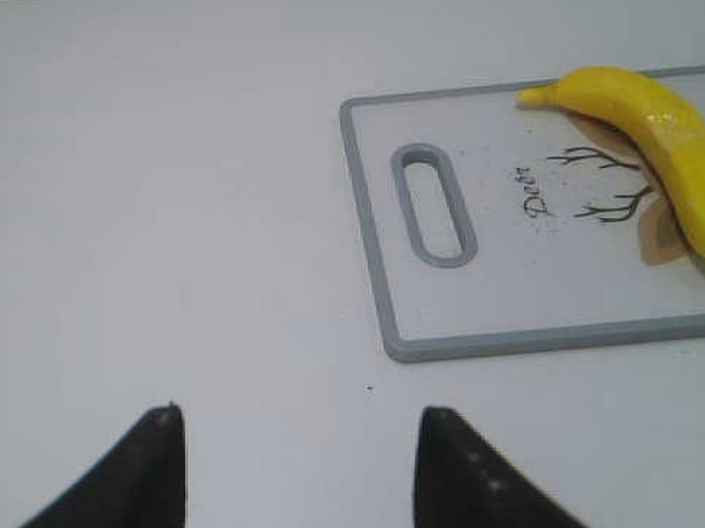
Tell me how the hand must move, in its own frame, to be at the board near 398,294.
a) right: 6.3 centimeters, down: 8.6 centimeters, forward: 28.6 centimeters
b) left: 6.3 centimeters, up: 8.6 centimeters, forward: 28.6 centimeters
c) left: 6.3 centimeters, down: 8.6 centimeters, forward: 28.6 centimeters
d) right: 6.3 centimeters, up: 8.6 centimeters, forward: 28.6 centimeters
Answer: a
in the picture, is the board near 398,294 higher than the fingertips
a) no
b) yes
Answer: b
